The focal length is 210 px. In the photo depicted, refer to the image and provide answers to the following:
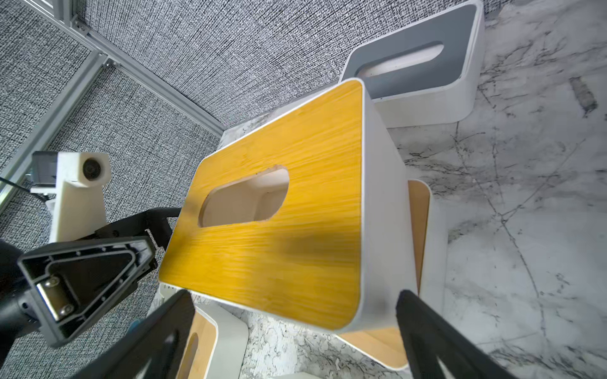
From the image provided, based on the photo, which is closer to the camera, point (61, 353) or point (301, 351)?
point (301, 351)

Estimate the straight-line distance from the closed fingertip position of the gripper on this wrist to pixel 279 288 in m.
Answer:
0.010

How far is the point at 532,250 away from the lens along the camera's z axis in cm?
18.3

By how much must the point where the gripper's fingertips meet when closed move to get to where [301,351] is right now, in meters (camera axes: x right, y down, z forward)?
(0.007, 0.158, 0.188)

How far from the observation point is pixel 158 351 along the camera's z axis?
78 millimetres

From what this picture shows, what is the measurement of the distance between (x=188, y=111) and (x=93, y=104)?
25.2 cm

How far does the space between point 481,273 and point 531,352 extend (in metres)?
0.056

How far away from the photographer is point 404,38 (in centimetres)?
29.7

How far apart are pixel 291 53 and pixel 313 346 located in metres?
0.519

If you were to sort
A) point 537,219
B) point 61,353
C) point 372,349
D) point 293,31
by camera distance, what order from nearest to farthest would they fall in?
point 372,349, point 537,219, point 293,31, point 61,353

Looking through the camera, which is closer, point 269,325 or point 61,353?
point 269,325

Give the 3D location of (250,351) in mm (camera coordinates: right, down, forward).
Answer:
(-73, 250, 338)

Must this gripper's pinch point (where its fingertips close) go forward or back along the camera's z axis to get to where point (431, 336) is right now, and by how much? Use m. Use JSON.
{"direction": "back", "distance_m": 0.022}

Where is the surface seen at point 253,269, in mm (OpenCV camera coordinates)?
(-23, 44, 117)

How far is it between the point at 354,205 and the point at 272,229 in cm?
5.0

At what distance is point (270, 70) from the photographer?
543 millimetres

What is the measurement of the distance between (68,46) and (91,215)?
0.670 meters

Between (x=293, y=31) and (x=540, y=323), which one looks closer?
(x=540, y=323)

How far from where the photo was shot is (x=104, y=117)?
24.59 inches

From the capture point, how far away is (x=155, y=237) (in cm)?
25.3

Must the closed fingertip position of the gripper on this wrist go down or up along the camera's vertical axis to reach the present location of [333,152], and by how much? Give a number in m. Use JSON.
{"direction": "up", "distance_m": 0.066}

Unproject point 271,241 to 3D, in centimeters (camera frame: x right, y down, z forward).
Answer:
(-1.3, 2.9, 11.5)

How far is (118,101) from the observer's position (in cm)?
64.6

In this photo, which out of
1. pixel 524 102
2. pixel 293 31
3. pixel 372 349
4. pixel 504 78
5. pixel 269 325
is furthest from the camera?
pixel 293 31

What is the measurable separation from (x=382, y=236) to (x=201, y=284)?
0.121m

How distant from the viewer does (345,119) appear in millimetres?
117

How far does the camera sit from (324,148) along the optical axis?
0.118 meters
